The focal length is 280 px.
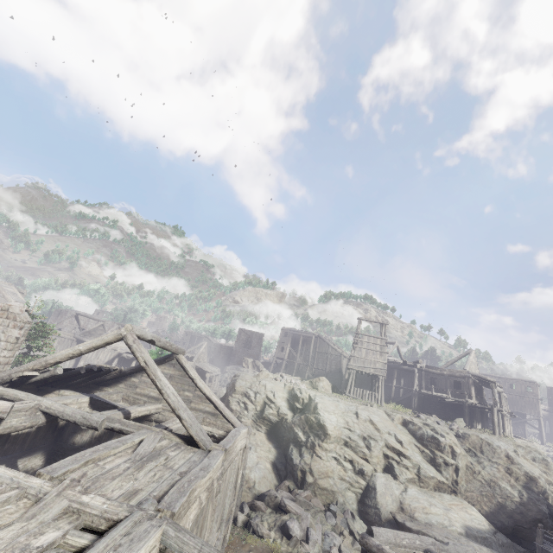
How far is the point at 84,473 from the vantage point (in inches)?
210

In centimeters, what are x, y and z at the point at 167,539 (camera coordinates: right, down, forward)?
(-179, 430, 452)

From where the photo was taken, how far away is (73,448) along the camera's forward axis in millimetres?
13539

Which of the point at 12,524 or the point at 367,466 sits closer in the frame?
the point at 12,524

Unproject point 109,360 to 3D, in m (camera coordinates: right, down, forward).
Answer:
(-22.26, 11.22, 36.81)

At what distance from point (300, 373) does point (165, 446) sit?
44.0 metres

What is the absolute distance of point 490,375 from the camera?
54.3 metres

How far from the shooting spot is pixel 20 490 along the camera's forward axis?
184 inches

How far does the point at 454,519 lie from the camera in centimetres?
1566

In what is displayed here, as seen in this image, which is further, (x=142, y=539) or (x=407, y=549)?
(x=407, y=549)

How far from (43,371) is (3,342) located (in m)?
3.37

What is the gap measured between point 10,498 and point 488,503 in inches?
1026

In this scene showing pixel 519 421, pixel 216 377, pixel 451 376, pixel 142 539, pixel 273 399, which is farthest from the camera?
pixel 519 421

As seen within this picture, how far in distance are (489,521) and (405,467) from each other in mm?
6443

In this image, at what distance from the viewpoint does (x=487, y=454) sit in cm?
2023

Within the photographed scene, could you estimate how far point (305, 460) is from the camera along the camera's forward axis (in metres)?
17.8

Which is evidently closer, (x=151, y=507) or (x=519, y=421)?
(x=151, y=507)

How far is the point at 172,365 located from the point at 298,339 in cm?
4024

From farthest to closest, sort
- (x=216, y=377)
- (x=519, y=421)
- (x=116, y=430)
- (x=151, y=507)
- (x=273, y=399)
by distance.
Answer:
(x=519, y=421)
(x=216, y=377)
(x=273, y=399)
(x=116, y=430)
(x=151, y=507)

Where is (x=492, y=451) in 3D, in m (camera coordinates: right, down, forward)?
(15.81, 12.83, 20.28)

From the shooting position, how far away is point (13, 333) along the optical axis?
1198 cm

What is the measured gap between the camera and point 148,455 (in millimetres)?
7262

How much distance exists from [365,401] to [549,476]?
14.5 m
